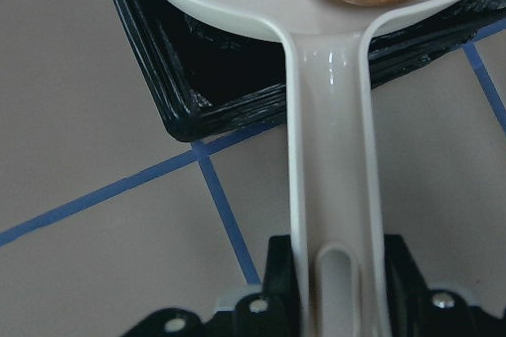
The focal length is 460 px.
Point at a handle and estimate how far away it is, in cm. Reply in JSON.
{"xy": [335, 205], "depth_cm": 15.4}
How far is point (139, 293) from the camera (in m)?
0.355
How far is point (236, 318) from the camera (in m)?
0.109
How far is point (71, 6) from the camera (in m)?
0.380
